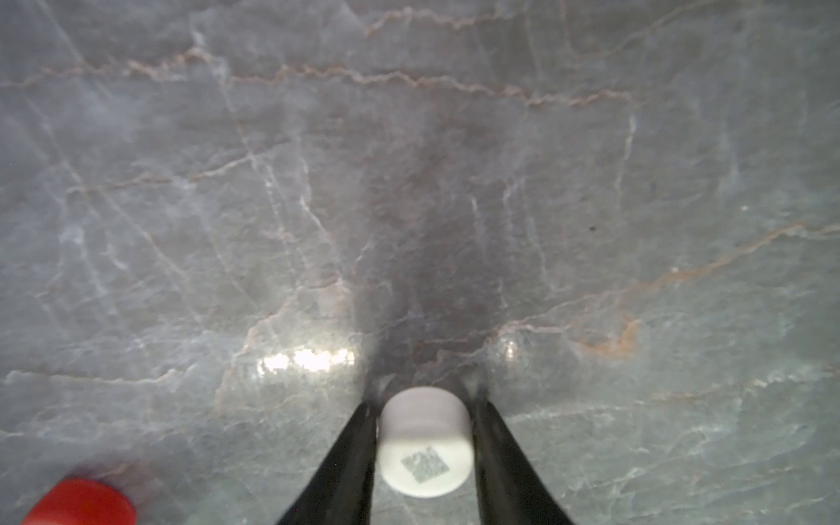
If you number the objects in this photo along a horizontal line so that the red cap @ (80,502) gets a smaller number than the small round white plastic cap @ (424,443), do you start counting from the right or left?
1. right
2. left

2

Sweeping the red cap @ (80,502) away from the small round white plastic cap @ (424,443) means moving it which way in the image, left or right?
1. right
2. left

2

